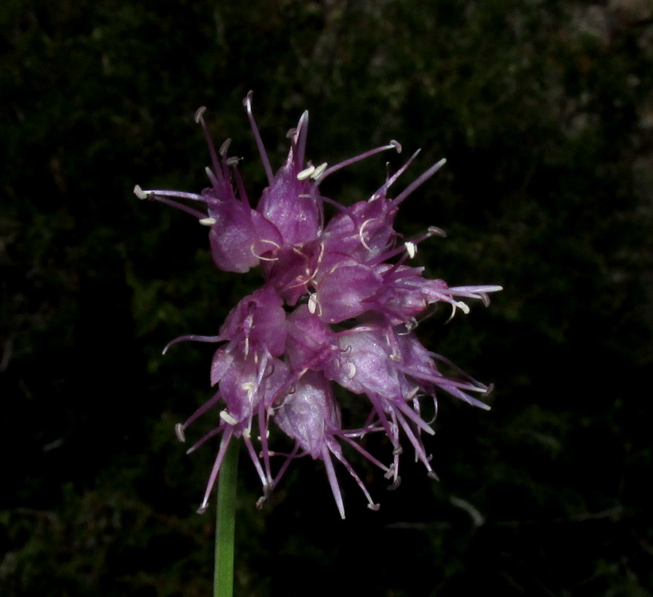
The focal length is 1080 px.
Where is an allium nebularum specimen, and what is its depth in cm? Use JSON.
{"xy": [317, 316], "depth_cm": 6.1}
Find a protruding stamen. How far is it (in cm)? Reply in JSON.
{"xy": [258, 138], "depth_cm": 6.2}
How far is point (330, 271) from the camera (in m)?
0.06
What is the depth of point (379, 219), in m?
0.06
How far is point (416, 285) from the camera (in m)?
0.06
